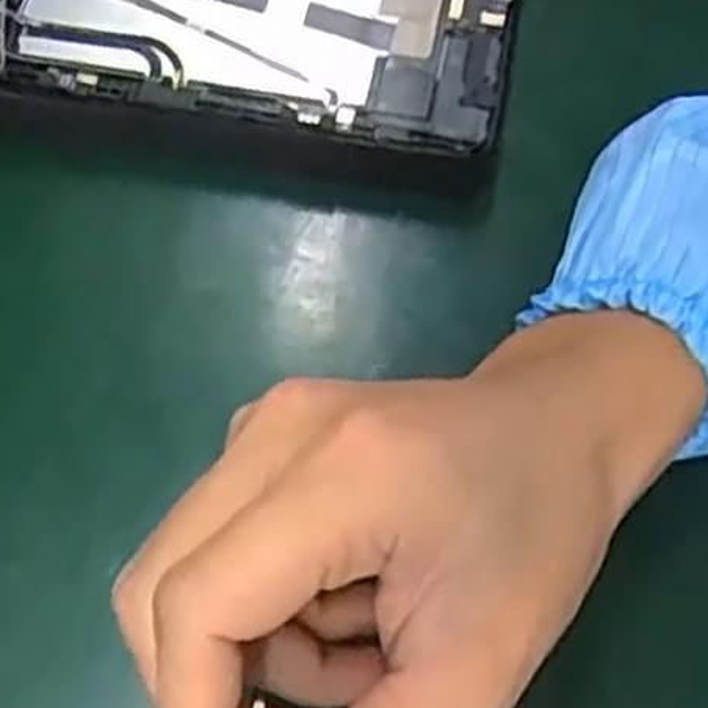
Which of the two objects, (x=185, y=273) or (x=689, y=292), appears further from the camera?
(x=185, y=273)

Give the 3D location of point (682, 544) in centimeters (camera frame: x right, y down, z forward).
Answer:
(9.4, 5.4, 33.2)

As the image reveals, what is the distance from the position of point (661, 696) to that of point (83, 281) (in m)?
0.226

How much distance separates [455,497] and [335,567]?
2.7 centimetres

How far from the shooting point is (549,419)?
0.264 m

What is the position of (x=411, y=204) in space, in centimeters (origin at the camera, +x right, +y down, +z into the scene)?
(2.0, -5.4, 40.6)

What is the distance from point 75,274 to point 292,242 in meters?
0.077

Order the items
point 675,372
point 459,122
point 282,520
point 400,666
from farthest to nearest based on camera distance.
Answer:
point 459,122 > point 675,372 > point 400,666 > point 282,520

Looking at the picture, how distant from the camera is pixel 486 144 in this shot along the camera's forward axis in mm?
386

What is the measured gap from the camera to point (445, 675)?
23.1 centimetres

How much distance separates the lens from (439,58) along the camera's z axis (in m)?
0.404

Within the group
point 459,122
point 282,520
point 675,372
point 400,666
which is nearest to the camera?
point 282,520

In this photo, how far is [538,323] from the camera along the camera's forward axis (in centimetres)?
31.1

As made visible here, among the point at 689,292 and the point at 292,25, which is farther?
the point at 292,25

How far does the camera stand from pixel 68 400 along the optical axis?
1.230 ft

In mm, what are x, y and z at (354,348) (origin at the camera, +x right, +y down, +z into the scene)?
(0, -2, 399)

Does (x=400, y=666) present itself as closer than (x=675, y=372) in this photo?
Yes

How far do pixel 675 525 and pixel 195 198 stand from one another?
19.6 centimetres

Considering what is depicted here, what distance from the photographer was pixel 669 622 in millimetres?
329

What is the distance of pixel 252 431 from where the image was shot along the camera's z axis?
236mm

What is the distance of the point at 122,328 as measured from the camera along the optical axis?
1.265 ft

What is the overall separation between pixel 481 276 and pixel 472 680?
0.637 feet
